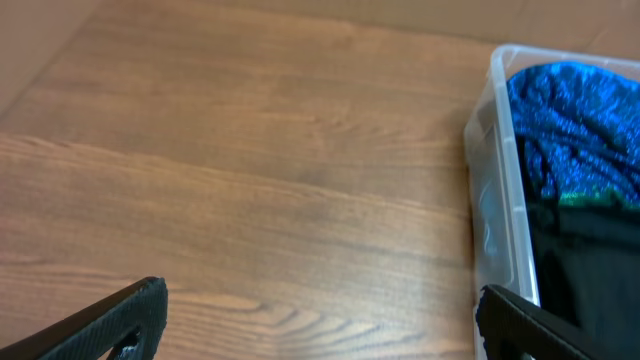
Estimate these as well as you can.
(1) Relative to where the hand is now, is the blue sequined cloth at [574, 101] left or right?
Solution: Right.
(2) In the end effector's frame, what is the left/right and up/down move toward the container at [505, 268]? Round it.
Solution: 7 inches right, then 5 inches down.
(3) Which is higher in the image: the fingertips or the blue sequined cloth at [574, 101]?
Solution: The blue sequined cloth at [574, 101].
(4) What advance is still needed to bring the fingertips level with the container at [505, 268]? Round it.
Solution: Approx. 7 inches.
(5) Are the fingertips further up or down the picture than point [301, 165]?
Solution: Down.
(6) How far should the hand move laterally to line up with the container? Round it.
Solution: 7 inches right.
